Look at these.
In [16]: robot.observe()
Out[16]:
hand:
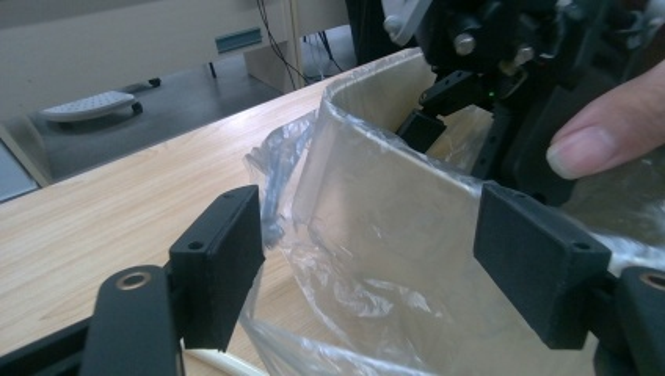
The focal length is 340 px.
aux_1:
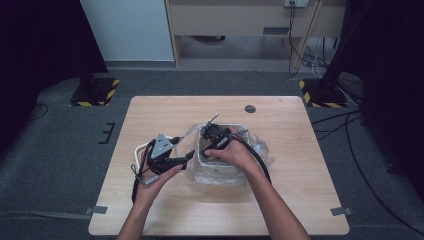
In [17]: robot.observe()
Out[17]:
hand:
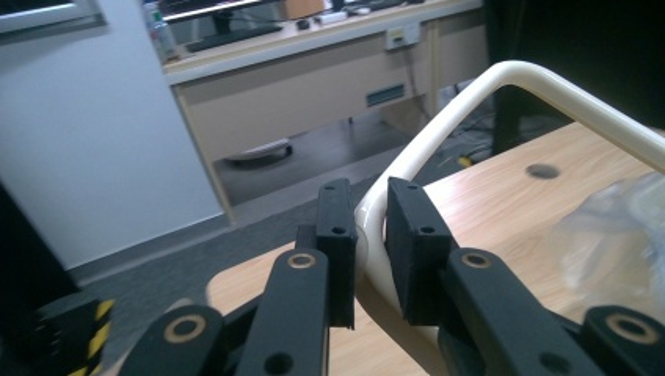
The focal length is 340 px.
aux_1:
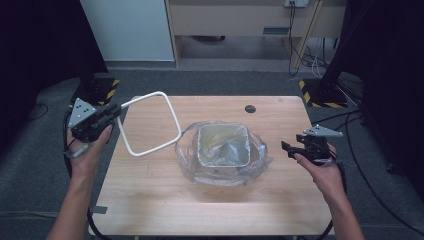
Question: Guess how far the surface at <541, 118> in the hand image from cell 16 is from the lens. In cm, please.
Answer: 13.7

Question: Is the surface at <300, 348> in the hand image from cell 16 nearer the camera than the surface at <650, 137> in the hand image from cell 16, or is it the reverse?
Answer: surface at <650, 137> in the hand image from cell 16

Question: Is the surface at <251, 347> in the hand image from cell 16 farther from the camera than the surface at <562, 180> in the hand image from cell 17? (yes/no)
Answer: No.

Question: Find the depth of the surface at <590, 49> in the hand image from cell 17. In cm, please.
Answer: 117.9

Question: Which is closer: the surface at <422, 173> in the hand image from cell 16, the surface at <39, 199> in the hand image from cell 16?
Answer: surface at <422, 173> in the hand image from cell 16

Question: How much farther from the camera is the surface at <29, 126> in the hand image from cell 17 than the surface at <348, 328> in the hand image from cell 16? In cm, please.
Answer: 89.1

